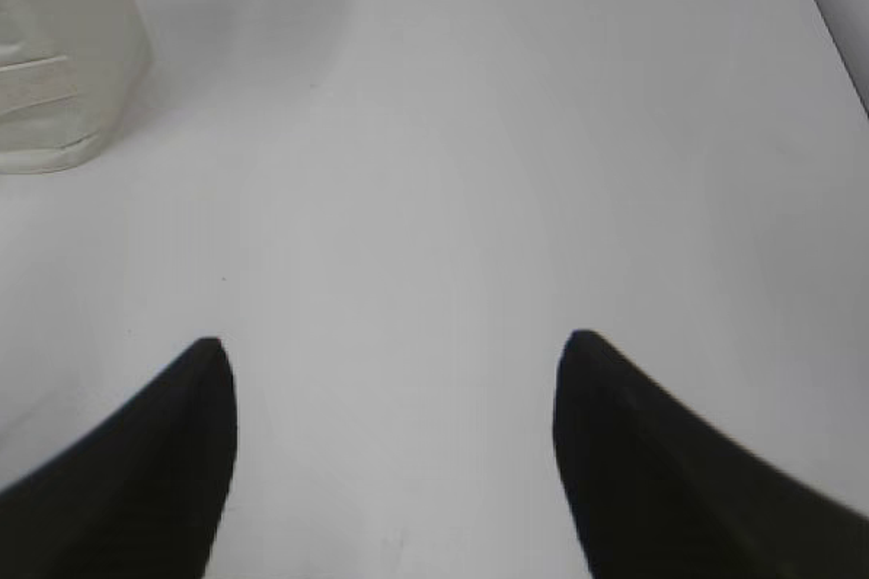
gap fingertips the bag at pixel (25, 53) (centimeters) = 32.1
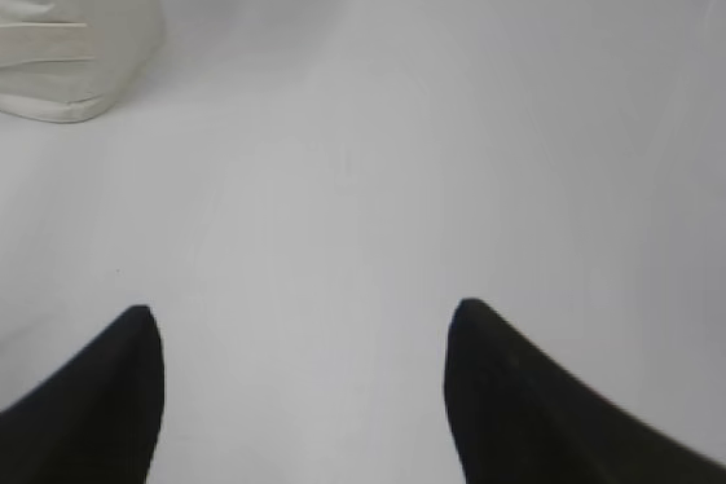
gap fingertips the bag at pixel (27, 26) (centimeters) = 32.5
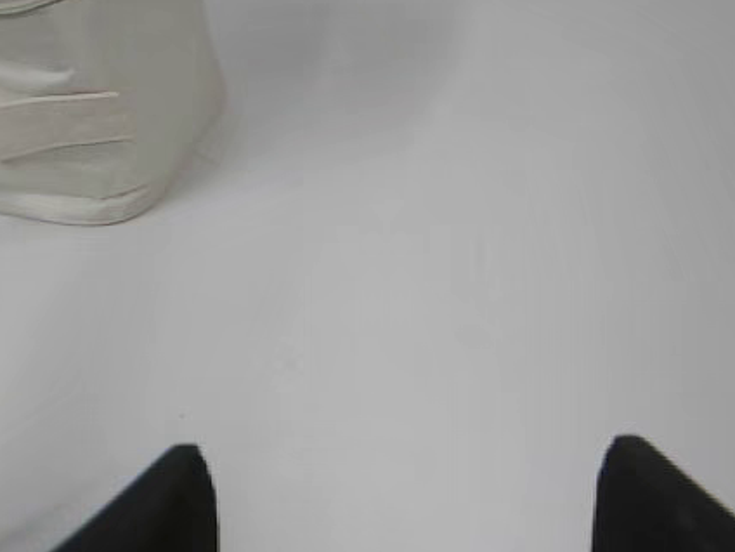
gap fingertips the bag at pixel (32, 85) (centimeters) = 32.1
